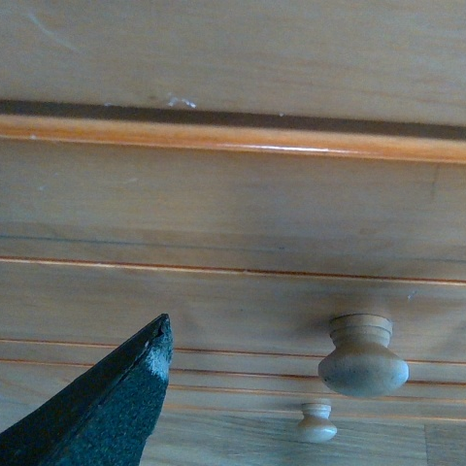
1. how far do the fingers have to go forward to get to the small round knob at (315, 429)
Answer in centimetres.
Around 6.9 centimetres to go.
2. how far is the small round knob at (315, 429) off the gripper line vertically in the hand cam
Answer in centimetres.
14.9 centimetres down.
